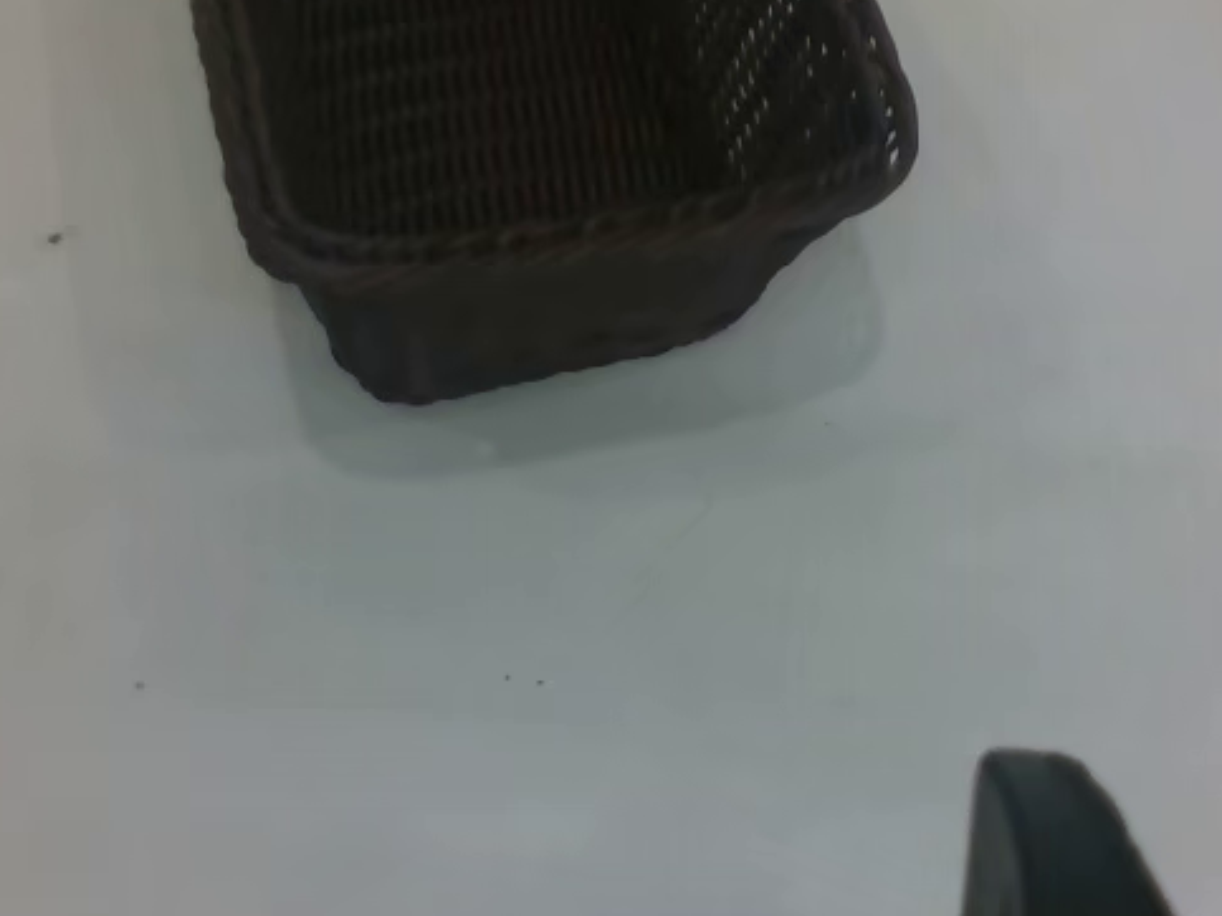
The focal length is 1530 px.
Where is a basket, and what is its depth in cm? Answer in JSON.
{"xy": [540, 107], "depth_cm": 57.4}
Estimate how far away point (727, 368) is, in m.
0.52
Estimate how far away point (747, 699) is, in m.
0.46
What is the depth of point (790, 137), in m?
0.50
